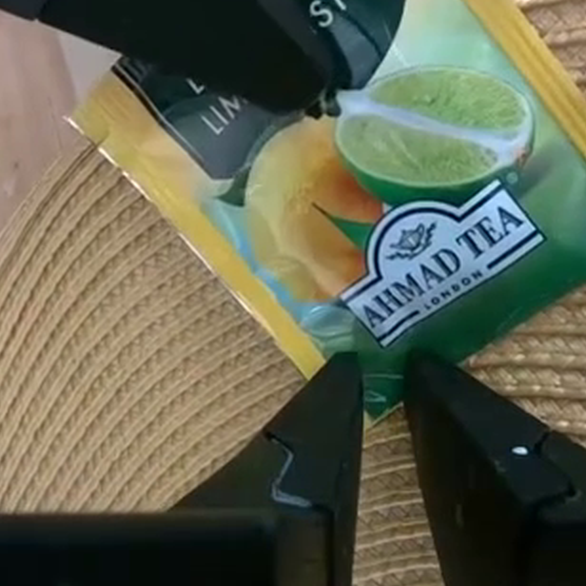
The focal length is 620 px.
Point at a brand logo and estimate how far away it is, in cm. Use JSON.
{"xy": [442, 246], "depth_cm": 8.9}
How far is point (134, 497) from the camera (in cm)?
11.6
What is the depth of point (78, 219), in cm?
12.8
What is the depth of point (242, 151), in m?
0.091
